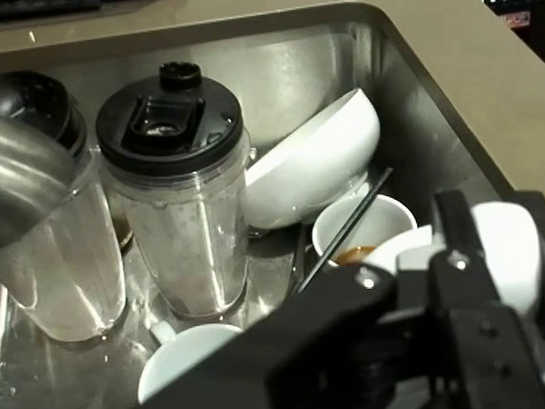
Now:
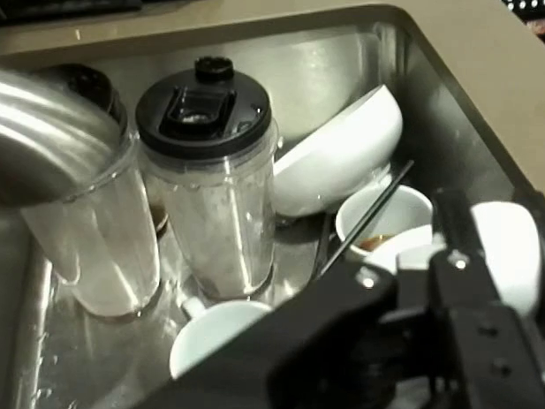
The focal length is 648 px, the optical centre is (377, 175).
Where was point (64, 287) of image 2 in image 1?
[22, 311]
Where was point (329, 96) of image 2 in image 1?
[302, 100]
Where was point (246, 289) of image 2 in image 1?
[219, 307]
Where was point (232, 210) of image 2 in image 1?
[203, 227]
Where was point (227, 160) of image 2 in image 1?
[197, 175]
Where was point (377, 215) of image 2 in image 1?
[355, 226]
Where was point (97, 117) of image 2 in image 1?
[47, 148]
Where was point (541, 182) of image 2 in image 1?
[530, 194]
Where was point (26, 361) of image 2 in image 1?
out of view
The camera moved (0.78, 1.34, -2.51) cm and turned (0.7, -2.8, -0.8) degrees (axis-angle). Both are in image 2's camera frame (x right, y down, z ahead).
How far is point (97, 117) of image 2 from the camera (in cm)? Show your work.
In image 1: (47, 148)
Lens distortion: small
With the camera's turn undone = (47, 148) rotated by (-0.7, 2.8, 0.8) degrees = (86, 152)
Parallax in y = 152 − 117 = 35 px
Pixels from centre = 152 − 175 = -23 px
Depth = (focal length × move down − pixels from centre × move ahead) ÷ parallax = (648 × 1.34 − (-23) × (-2.51)) ÷ 35 = (868.32 − 57.73) ÷ 35 = 810.59 ÷ 35 = 23.2 cm
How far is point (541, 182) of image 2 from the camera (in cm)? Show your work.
In image 1: (530, 194)
Lens distortion: small
With the camera's turn undone = (530, 194) rotated by (-0.7, 2.8, 0.8) degrees = (564, 205)
Parallax in x = 564 − 541 = 23 px
Pixels from centre = 564 − 377 = 187 px
Depth = (focal length × move right − pixels from centre × move ahead) ÷ parallax = (648 × 0.78 − 187 × (-2.51)) ÷ 23 = (505.44 − (-469.37)) ÷ 23 = 974.81 ÷ 23 = 42.4 cm
